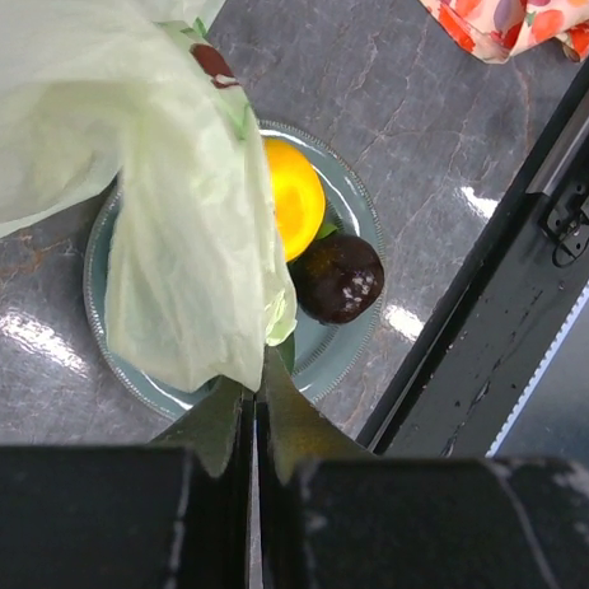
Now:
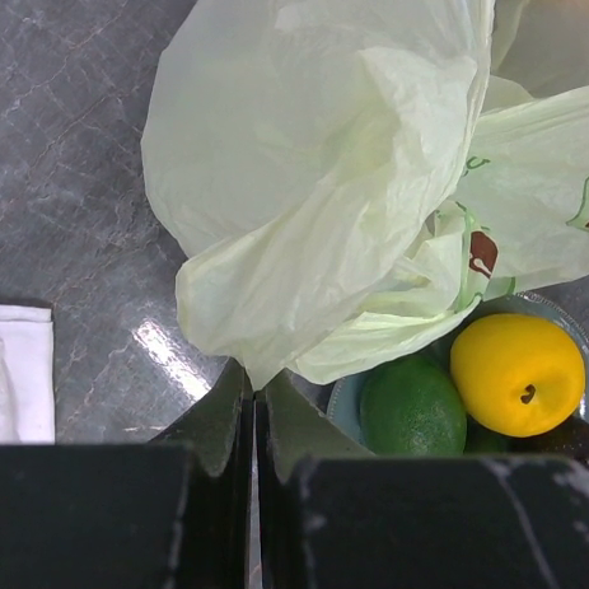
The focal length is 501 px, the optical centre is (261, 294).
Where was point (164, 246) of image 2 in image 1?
out of view
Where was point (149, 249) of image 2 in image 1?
out of view
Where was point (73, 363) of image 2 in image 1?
out of view
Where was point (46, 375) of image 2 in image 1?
out of view
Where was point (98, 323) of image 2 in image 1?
out of view
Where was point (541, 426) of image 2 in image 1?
[292, 247]
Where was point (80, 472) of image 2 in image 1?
on the gripper
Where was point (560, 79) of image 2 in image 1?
out of view
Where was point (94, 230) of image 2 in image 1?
out of view
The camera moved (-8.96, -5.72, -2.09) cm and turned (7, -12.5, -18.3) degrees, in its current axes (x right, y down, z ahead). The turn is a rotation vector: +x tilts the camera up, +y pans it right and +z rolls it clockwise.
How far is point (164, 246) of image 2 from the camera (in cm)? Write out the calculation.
In image 1: out of view, so can't triangulate
Depth ≈ 33.5 cm
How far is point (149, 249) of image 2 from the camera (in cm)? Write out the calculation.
In image 1: out of view, so can't triangulate
Depth ≈ 33.4 cm
